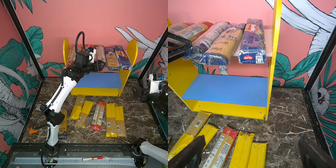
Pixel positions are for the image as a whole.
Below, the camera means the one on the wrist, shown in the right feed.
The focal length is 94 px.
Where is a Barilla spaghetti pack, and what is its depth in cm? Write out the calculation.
Position in the image: (252, 39)
Endpoints: (241, 41), (264, 41)
Size in pixels = 264 - 241 = 23 px
Real size: about 6.3 cm
Distance = focal length * real size / size in pixels = 94 * 6.3 / 23 = 25.7 cm
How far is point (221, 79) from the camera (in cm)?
62.3
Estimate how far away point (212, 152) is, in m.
0.46
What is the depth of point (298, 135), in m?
0.51
